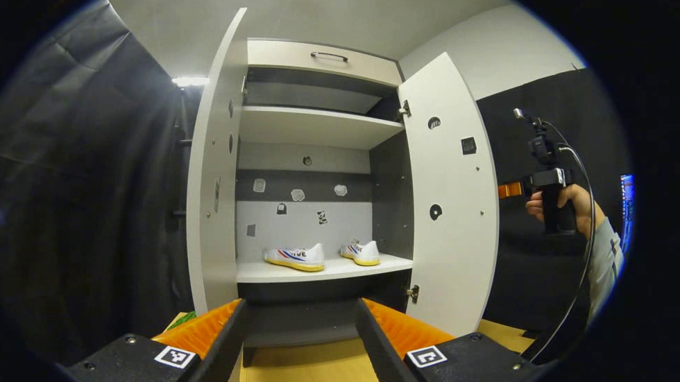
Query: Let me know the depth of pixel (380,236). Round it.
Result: The camera is 75 centimetres from pixel (380,236).
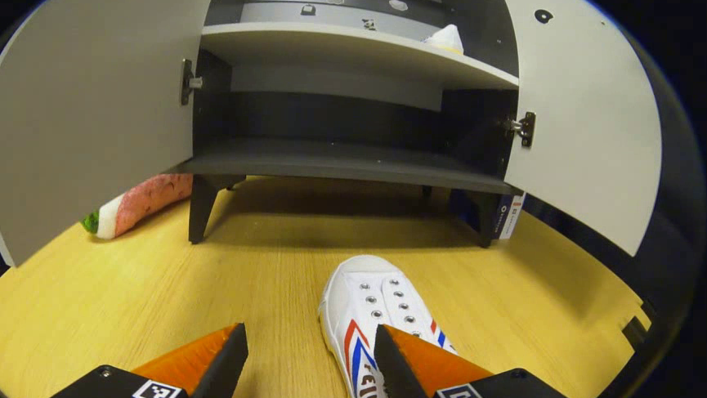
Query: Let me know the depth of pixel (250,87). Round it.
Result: The camera is 45 centimetres from pixel (250,87).
